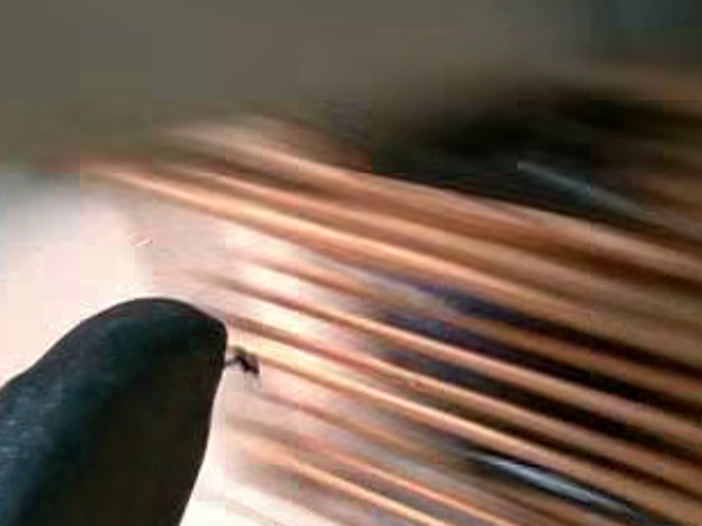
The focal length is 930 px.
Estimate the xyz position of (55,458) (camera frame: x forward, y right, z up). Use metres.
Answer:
(0.068, -0.021, -0.014)

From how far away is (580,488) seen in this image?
0.79m

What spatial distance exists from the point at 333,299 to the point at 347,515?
310 mm

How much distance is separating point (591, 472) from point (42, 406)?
2.479ft

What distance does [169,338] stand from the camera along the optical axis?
0.09m

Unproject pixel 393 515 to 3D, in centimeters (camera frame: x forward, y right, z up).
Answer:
(96.5, 4.5, -26.5)

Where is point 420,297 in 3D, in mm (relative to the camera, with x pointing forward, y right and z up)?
(770, 59, -29)

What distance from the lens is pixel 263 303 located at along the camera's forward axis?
2.828 ft

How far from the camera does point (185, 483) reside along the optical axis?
0.316 ft

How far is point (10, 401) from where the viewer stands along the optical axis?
76mm

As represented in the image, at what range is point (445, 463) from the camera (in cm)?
86.7

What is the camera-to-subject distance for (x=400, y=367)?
821 mm

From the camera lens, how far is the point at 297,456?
98.4 cm

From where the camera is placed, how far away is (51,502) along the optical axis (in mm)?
66
